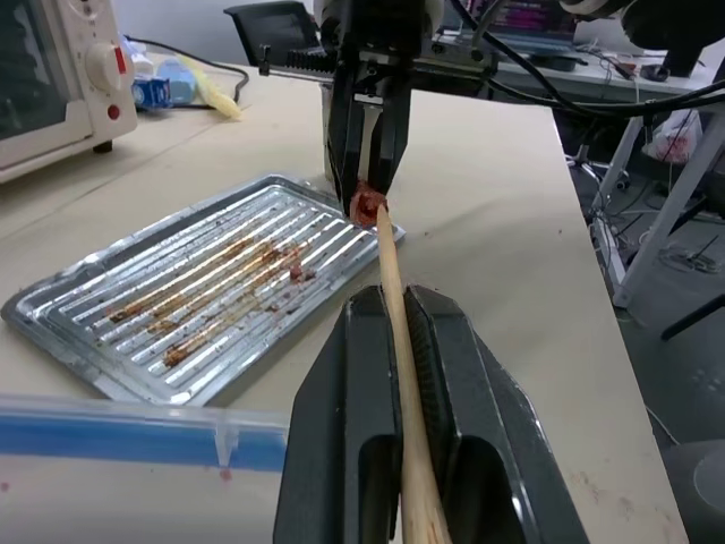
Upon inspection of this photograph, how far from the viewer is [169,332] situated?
0.819 ft

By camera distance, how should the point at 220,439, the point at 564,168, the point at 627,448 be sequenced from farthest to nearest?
the point at 564,168 > the point at 627,448 > the point at 220,439

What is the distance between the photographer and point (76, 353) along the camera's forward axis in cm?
22.9

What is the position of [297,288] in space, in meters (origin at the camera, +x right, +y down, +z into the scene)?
(-0.042, 0.010, 0.290)

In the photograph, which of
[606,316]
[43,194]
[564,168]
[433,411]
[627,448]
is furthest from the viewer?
[564,168]

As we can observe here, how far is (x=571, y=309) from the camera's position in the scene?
0.297 meters

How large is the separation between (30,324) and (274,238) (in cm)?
16.0

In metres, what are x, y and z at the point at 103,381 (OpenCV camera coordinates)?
(-0.125, 0.052, 0.214)

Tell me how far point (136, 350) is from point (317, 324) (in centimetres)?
9.8

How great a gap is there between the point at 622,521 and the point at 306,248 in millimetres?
241

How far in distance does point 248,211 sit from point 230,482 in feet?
0.780

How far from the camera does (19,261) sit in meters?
0.287

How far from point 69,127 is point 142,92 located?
19.2 cm

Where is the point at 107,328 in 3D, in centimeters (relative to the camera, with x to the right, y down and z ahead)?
(-14.2, 3.1, 24.7)

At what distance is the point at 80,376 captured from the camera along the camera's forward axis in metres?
0.215

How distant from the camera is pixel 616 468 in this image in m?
0.203

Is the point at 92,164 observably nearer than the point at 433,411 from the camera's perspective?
No

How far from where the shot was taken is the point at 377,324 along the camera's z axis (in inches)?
3.00

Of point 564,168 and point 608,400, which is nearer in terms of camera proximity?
point 608,400

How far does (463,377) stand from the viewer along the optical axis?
0.218ft

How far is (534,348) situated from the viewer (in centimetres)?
26.4

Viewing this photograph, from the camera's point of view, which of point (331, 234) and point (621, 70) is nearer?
point (331, 234)

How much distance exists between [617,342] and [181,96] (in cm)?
58.0
